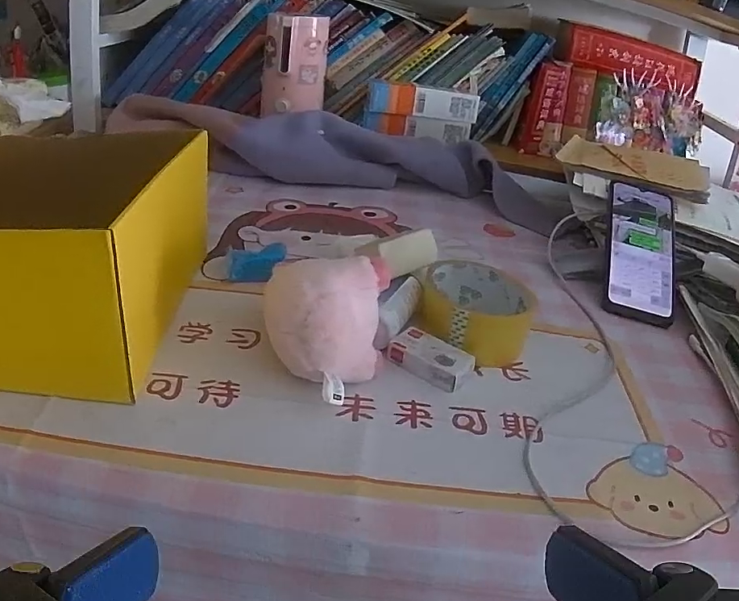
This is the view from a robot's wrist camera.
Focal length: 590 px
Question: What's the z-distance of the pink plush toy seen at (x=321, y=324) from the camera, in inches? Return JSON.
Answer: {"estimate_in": 13.9}

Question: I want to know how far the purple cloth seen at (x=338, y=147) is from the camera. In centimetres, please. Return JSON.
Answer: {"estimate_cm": 71.9}

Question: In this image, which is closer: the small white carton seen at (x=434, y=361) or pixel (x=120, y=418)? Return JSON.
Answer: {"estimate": "pixel (x=120, y=418)"}

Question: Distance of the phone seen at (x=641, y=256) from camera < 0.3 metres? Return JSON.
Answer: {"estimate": false}

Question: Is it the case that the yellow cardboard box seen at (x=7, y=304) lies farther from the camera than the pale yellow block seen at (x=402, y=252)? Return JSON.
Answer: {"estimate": false}

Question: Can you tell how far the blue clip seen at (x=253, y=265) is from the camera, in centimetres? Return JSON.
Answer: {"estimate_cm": 49.0}

